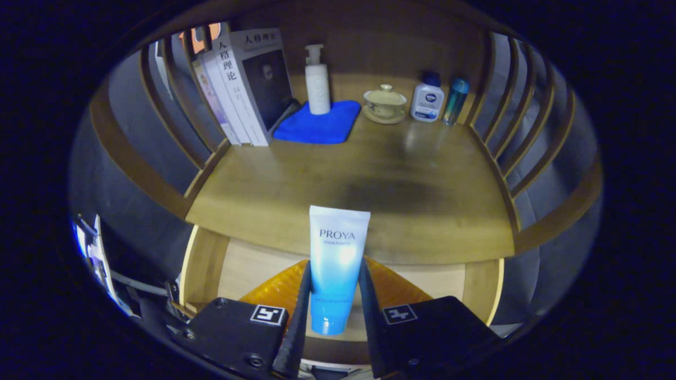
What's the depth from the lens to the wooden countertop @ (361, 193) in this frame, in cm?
The wooden countertop @ (361, 193) appears at a camera distance of 23.4 centimetres.

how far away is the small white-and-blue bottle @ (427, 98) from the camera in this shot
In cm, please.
The camera sees the small white-and-blue bottle @ (427, 98) at a depth of 27.9 centimetres.

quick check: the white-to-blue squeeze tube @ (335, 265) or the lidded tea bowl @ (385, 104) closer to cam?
Measured from the camera, the closer of the white-to-blue squeeze tube @ (335, 265) and the lidded tea bowl @ (385, 104) is the white-to-blue squeeze tube.

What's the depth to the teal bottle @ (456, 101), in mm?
The camera sees the teal bottle @ (456, 101) at a depth of 274 millimetres.

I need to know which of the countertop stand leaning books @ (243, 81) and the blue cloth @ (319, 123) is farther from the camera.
Between the countertop stand leaning books @ (243, 81) and the blue cloth @ (319, 123), the object deeper in the scene is the blue cloth.

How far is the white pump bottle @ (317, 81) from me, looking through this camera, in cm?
From the lens, the white pump bottle @ (317, 81) is about 28.3 centimetres away.

